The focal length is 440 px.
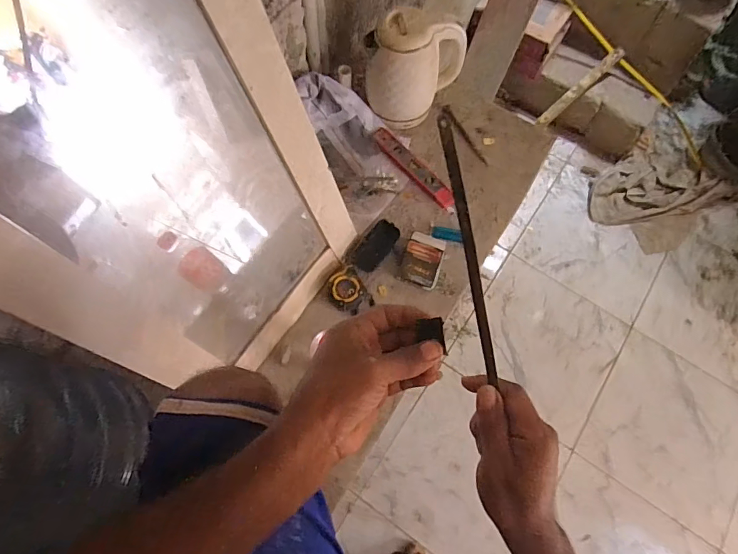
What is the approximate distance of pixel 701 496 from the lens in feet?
4.482

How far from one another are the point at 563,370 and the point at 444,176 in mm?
900

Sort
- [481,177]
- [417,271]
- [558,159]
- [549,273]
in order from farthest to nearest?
[558,159] > [549,273] > [481,177] > [417,271]

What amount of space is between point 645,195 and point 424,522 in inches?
56.07

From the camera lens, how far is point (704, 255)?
1.612 meters

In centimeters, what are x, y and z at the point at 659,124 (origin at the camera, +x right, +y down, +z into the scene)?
(118.2, -61.9, 176.8)

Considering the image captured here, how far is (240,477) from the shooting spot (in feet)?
0.993

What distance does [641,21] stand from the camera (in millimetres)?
1535

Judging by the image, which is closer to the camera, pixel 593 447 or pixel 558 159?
pixel 593 447

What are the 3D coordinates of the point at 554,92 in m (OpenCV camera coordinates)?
(0.712, -0.707, 1.670)

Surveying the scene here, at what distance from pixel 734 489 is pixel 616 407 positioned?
40.5 centimetres

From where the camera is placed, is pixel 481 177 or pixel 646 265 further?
pixel 646 265

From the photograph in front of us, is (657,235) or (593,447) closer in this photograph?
(593,447)

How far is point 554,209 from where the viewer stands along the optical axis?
1.692 meters

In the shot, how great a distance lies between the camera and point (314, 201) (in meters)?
0.703

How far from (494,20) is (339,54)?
86.6 centimetres

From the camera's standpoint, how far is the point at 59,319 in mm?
480

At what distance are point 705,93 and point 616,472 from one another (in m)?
1.639

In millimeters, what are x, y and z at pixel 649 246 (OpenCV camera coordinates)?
(1043, -112, 1626)

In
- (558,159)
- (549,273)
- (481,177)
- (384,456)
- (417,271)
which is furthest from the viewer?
(558,159)

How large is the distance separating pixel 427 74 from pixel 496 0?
3.029ft

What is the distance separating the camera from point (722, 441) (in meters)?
1.407

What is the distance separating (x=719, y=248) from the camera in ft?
5.317
